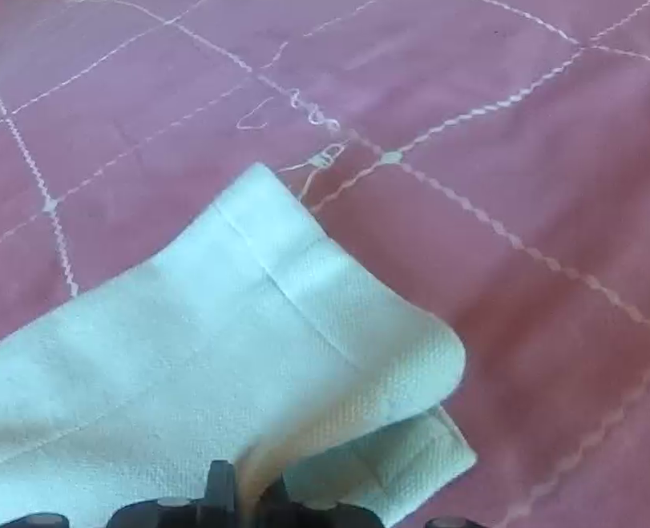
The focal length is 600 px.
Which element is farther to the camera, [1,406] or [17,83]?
[17,83]

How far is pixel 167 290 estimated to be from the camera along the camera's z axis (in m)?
0.196

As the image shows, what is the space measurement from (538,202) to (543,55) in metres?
0.122

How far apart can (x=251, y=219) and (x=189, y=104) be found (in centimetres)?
17.1

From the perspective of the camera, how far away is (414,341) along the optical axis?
146mm

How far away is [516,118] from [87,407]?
21.2cm

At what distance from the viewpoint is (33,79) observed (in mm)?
458

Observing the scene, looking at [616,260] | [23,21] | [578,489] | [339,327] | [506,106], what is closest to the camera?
[578,489]

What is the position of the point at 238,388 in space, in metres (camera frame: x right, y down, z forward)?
(-0.024, 0.034, 0.161)

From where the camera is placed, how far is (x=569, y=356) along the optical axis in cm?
16.1

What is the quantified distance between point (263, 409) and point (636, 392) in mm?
104

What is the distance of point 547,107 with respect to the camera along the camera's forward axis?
25.6 cm

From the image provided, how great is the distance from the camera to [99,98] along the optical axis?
38.6cm

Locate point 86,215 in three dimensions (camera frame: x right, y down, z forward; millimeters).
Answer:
(-121, -27, 289)

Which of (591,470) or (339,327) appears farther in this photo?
(339,327)

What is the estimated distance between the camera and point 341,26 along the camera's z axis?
1.184 feet

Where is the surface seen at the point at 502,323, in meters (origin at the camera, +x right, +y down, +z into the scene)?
(0.055, 0.017, 0.177)

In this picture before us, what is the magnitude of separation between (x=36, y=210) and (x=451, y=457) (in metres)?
0.269

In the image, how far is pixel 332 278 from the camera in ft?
0.570

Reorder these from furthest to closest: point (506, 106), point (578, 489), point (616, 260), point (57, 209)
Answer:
1. point (57, 209)
2. point (506, 106)
3. point (616, 260)
4. point (578, 489)

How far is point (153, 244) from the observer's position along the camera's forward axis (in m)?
0.255

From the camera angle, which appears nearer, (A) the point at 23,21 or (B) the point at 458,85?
(B) the point at 458,85

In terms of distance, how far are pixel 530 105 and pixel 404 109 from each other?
6.0cm
